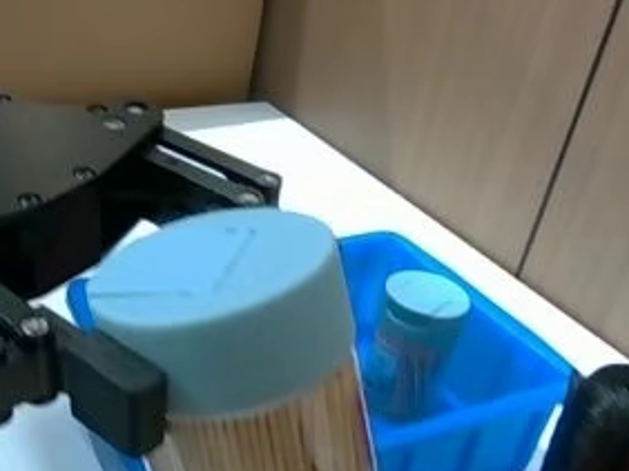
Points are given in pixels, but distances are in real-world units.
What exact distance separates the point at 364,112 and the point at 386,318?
38.2 cm

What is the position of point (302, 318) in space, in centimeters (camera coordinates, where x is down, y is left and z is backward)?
(1.4, 0.2, -15.3)

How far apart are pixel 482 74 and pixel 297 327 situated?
61.3 cm

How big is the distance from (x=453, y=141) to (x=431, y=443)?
0.380m

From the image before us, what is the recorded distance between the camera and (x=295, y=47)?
0.924 metres

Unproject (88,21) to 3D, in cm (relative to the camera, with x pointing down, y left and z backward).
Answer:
(-20.3, 21.5, -82.9)

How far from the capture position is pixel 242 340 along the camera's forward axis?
0.487 ft

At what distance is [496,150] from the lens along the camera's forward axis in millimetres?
734

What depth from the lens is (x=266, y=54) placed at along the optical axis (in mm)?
964

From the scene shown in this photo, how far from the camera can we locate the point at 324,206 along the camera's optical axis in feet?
2.581

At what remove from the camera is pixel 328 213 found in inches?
30.52

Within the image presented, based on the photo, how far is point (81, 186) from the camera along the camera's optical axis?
191 mm

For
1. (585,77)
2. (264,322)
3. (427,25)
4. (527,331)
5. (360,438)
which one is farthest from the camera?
(427,25)

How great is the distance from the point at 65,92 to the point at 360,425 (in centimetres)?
74.7

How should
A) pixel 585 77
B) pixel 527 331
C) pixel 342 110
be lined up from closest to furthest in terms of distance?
1. pixel 527 331
2. pixel 585 77
3. pixel 342 110

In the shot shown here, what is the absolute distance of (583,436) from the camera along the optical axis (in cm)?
31.8

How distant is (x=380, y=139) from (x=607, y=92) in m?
0.241

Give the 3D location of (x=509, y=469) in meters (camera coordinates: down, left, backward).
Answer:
(0.134, -0.110, -0.508)

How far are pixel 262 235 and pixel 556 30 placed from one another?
21.89 inches

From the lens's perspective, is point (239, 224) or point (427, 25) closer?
point (239, 224)

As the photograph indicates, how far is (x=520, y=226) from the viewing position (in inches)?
28.61
